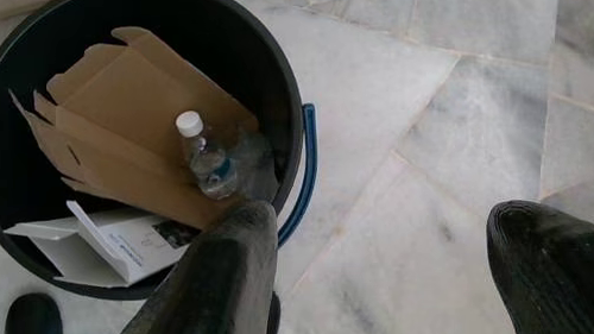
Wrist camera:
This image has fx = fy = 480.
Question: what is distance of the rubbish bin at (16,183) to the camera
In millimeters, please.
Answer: 468 millimeters

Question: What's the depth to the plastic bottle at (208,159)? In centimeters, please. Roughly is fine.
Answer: 59 centimeters

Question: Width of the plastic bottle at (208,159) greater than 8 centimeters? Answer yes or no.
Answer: no

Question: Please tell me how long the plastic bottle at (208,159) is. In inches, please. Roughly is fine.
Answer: 4 inches

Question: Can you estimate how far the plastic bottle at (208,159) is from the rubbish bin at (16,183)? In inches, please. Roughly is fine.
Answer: 8 inches

